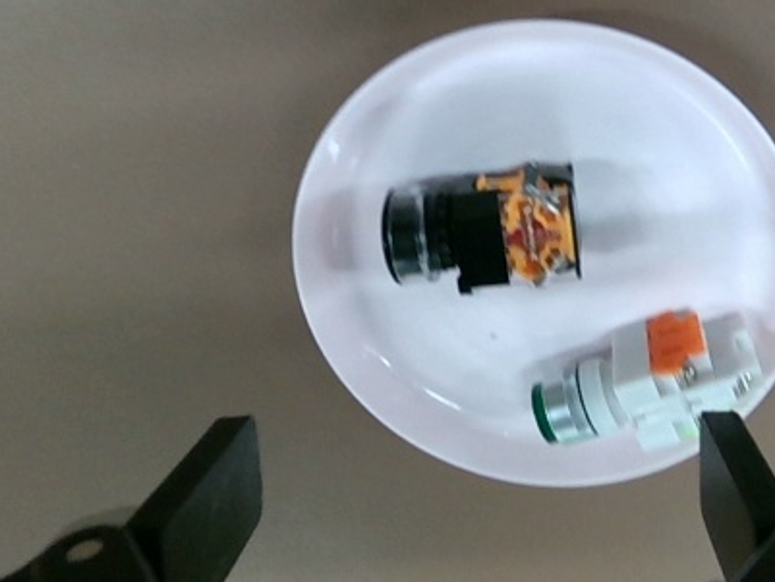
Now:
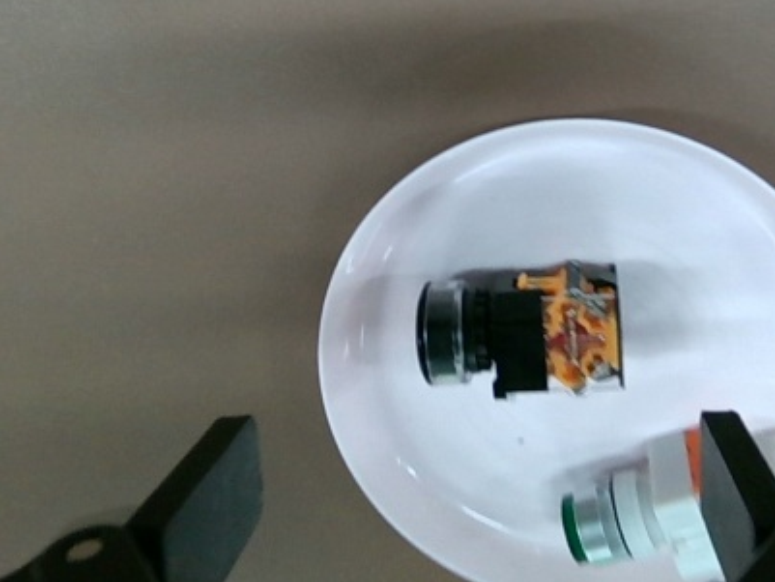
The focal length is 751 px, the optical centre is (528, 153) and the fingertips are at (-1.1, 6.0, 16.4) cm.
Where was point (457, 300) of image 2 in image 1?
[419, 204]
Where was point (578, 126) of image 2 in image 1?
[532, 29]
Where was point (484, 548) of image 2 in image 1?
[463, 435]
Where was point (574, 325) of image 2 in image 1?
[531, 221]
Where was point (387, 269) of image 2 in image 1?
[354, 178]
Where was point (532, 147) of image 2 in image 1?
[487, 52]
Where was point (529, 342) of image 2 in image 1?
[489, 239]
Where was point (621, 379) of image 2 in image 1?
[578, 271]
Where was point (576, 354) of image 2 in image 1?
[535, 249]
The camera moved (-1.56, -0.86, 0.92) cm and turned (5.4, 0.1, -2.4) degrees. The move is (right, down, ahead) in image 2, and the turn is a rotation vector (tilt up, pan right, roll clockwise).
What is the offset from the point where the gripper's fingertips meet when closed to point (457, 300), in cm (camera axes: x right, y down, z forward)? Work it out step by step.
Match in image 1: (419, 204)
Lens distortion: small
Without the rotation = (419, 204) rotated by (-5.4, -0.1, 2.4) degrees = (413, 271)
Shift in x = 413 - 457 = -44 px
Pixels from centre = 413 - 528 = -115 px
Depth = (focal length · move right - pixels from centre · move ahead) / shift = (751 · (-1.56) - (-115) · 0.92) / (-44) = (-1171.56 - (-105.8)) / (-44) = -1065.76 / (-44) = 24.2 cm
Right of the camera = (x - centre x) · depth / focal length = (457 - 528) · 24.2 / 751 = -2.3 cm
Down from the camera = (y - centre y) · depth / focal length = (300 - 153) · 24.2 / 751 = 4.7 cm
Offset = (right, down, depth) - fingertips = (-2.3, 4.7, 24.2) - (-1.1, 6.0, 16.4) = (-1.2, -1.3, 7.8) cm
Would the fingertips close on that exact spot? no
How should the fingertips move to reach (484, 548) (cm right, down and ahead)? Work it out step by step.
Match in image 1: (463, 435)
Lens distortion: small
Without the rotation = (463, 435) rotated by (-5.4, -0.1, 2.4) degrees = (445, 516)
Shift in x = 445 - 484 = -39 px
Pixels from centre = 445 - 528 = -83 px
Depth = (focal length · move right - pixels from centre · move ahead) / shift = (751 · (-1.56) - (-83) · 0.92) / (-39) = (-1171.56 - (-76.36)) / (-39) = -1095.2 / (-39) = 28.1 cm
Right of the camera = (x - centre x) · depth / focal length = (484 - 528) · 28.1 / 751 = -1.6 cm
Down from the camera = (y - centre y) · depth / focal length = (548 - 153) · 28.1 / 751 = 14.8 cm
Offset = (right, down, depth) - fingertips = (-1.6, 14.8, 28.1) - (-1.1, 6.0, 16.4) = (-0.5, 8.8, 11.7) cm
Would the fingertips close on that exact spot? no
